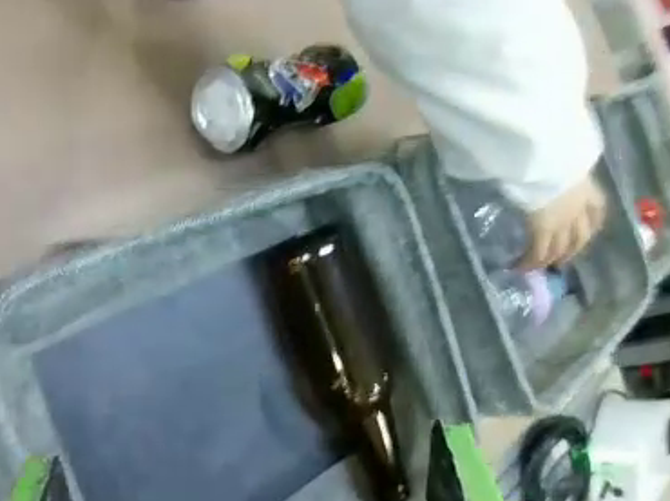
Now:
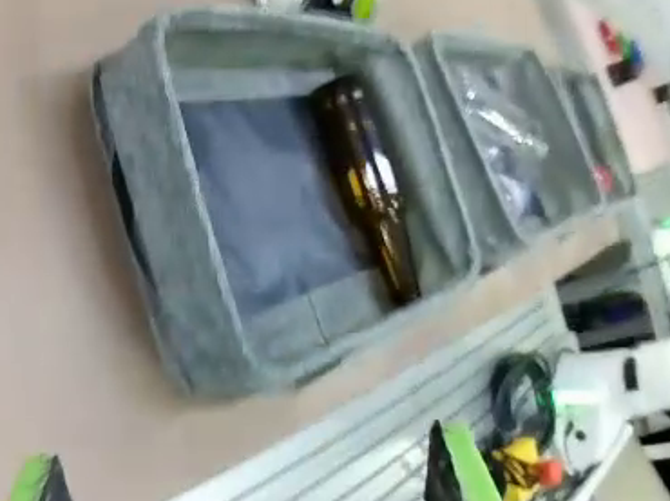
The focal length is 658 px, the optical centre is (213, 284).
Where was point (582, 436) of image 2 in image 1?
[619, 493]
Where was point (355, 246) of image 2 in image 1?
[329, 433]
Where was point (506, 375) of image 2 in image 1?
[539, 441]
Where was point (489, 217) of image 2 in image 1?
[499, 377]
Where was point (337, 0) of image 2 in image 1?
[305, 106]
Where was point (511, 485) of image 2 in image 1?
out of view
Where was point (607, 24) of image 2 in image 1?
out of view
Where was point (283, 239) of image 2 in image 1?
[227, 461]
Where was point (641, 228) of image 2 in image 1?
out of view
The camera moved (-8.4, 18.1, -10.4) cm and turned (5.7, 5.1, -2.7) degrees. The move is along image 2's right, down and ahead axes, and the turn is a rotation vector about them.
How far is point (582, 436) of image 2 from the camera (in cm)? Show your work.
Match in image 1: (619, 493)
Lens distortion: too large to triangulate
Estimated depth: about 97.5 cm
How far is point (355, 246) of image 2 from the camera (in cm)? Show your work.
Match in image 1: (329, 433)
Lens distortion: small
Corrected for the turn = (329, 433) rotated by (-5.7, -5.1, 2.7) degrees = (263, 506)
Parallax in y = 506 - 246 = 260 px
Pixels from centre = 506 - 284 = 222 px
Depth = (focal length * move down - pixels from centre * move ahead) / parallax = (658 * 18.1 - 222 * (-10.4)) / 260 = (11909.8 - (-2308.8)) / 260 = 14218.6 / 260 = 54.7 cm
